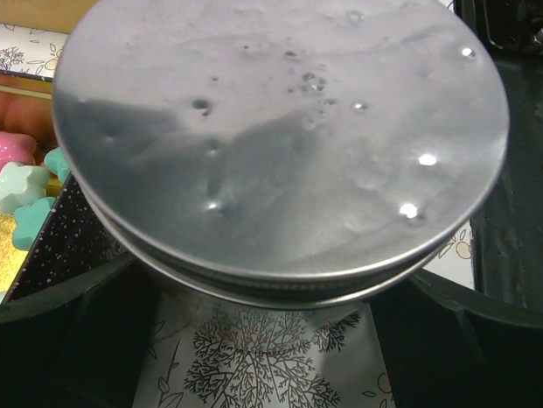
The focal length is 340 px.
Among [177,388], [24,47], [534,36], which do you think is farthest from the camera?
[534,36]

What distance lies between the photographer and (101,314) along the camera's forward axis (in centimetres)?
9.1

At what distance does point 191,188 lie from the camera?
0.180ft

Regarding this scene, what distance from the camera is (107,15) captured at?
70 mm

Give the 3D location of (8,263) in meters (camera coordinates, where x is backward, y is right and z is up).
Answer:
(-0.139, -0.110, -0.025)

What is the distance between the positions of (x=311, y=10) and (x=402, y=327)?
92 mm

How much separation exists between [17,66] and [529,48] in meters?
0.328

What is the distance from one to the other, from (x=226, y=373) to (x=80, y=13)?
8.34 inches

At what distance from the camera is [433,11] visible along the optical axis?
0.076 m

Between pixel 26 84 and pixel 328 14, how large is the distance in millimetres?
117

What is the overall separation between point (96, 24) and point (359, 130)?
5.6 centimetres

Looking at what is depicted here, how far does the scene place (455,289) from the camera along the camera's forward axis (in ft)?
0.300

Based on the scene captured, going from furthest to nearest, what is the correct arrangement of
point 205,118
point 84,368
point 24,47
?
point 24,47, point 84,368, point 205,118

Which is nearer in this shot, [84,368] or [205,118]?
[205,118]

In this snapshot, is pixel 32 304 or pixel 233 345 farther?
pixel 233 345

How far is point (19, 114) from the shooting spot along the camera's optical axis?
147 millimetres

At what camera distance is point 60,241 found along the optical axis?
0.103 m

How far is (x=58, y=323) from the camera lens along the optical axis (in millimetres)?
73

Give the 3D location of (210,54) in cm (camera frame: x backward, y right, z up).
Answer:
(-6.8, -1.2, 3.0)

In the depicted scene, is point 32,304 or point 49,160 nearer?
point 32,304

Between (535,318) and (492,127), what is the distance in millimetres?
39

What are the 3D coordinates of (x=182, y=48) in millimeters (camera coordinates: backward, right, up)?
(-68, -18, 31)

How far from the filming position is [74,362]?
3.10 inches
